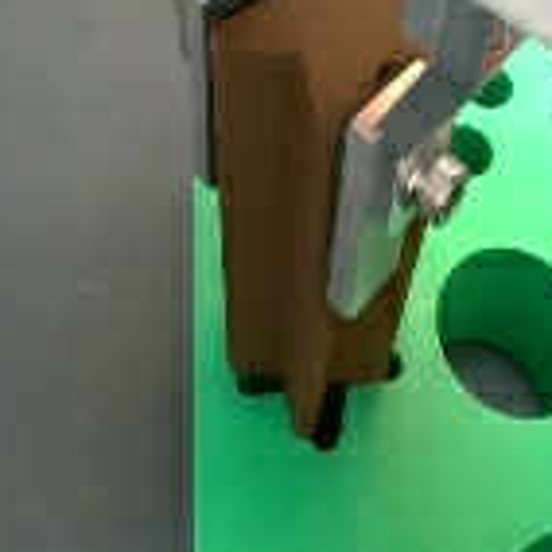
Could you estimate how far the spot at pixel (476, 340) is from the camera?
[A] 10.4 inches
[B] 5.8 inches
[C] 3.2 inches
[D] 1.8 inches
A
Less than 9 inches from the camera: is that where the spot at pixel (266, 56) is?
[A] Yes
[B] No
A
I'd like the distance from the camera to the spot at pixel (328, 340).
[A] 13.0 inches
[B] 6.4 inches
B
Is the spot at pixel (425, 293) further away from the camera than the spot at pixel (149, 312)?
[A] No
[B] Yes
A
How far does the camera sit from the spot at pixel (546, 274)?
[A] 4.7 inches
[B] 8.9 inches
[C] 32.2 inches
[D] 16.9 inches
B
